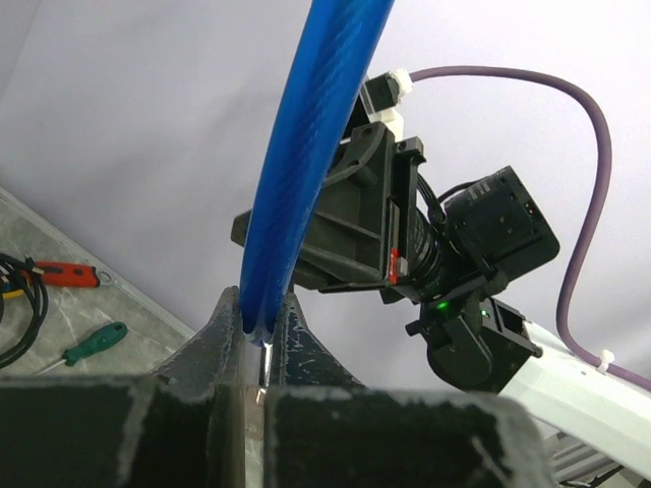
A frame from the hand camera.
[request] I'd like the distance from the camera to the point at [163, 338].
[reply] 24.2 in
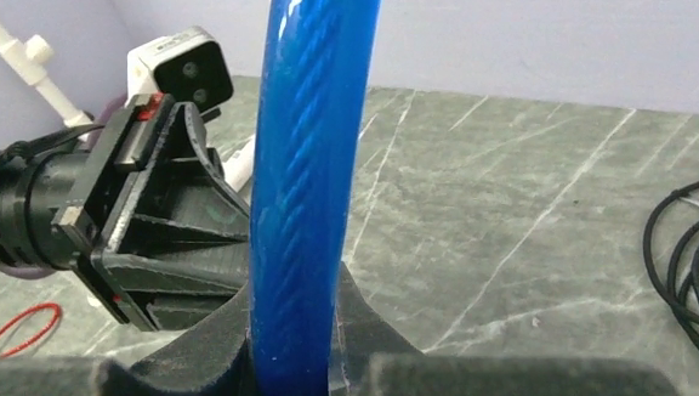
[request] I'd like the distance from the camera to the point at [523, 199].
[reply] 19.7 in
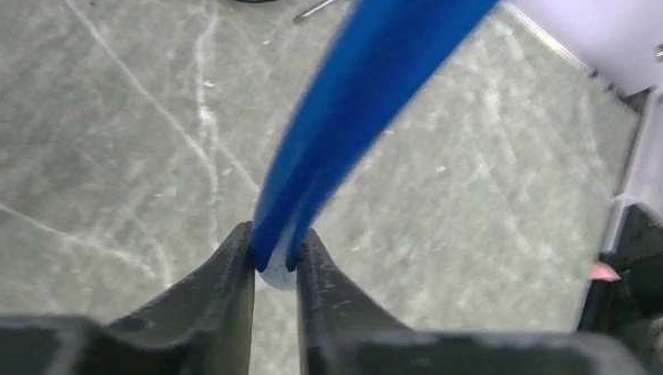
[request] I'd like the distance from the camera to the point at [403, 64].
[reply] 2.5 in
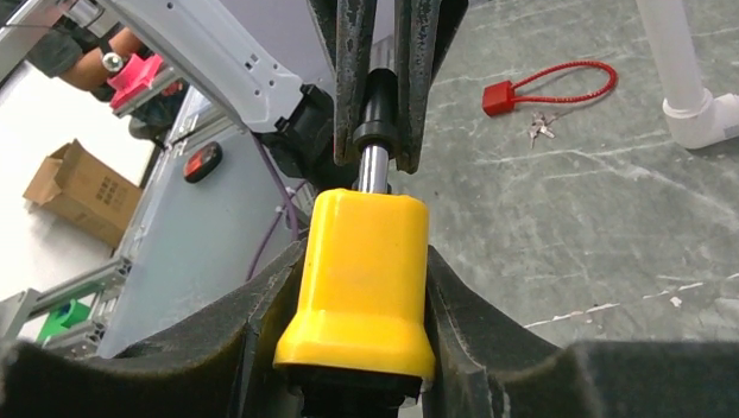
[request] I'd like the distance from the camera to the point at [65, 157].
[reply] 104.1 in
